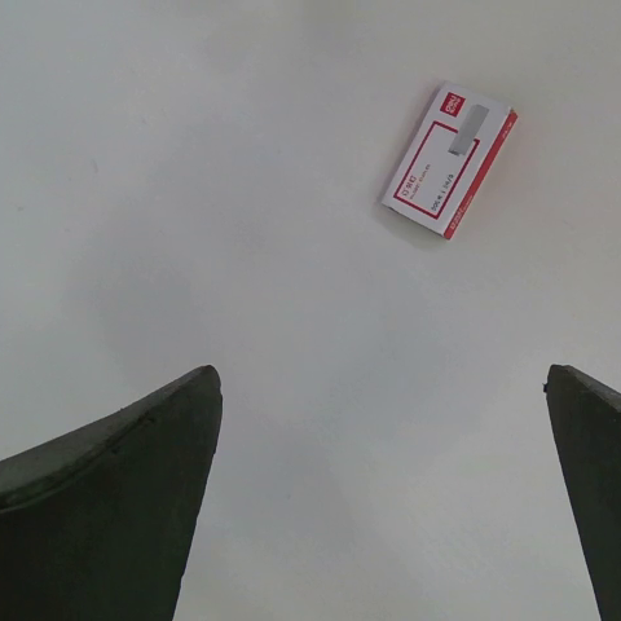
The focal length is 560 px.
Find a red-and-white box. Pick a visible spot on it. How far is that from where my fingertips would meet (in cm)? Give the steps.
Where the fingertips would meet: at (383, 380), depth ≈ 14.9 cm
Red-and-white box: at (468, 122), depth ≈ 27.4 cm
Forward = object depth - fingertip depth = 27.4 - 14.9 = 12.5 cm
Right of the fingertips ≈ 4.0 cm
Down from the fingertips ≈ -11.2 cm
Distance = sqrt(forward^2 + right^2 + down^2) = sqrt(12.5^2 + 4.0^2 + (-11.2)^2) = 17.3 cm
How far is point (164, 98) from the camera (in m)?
0.344
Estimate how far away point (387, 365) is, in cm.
28.8
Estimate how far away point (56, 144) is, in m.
0.373
